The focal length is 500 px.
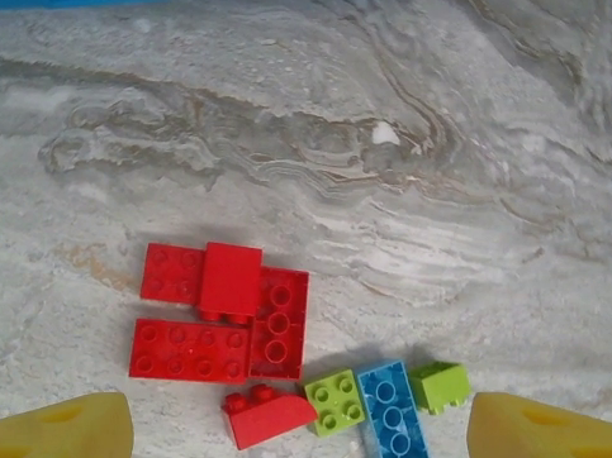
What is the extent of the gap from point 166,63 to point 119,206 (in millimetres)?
99

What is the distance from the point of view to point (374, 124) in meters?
0.36

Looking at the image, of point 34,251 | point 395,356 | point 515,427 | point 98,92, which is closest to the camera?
point 515,427

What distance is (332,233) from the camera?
0.33 m

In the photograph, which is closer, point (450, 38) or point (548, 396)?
point (548, 396)

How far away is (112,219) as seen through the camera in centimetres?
29.1

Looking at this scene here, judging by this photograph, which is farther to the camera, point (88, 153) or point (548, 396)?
point (548, 396)

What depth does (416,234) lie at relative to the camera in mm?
354

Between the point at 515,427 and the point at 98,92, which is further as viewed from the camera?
the point at 98,92

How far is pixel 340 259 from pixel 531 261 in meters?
0.16

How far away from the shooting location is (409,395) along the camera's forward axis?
0.30 metres

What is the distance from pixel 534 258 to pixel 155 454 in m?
0.30

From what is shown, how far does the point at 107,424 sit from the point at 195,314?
215mm

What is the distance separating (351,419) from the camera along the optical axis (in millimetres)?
290

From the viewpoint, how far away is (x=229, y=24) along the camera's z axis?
0.34 metres

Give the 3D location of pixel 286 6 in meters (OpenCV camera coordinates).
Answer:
(-0.014, -0.159, 0.355)

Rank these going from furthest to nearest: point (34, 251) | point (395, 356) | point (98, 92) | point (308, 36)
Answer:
point (308, 36)
point (395, 356)
point (98, 92)
point (34, 251)

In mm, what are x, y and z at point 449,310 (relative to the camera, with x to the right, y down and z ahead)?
(100, 58, 351)

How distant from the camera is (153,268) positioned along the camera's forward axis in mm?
276

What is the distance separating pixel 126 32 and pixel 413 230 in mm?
233

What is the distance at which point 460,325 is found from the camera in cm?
35.2

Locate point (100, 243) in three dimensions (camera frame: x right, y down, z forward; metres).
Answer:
(-0.120, 0.009, 0.287)

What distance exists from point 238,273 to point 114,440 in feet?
0.63
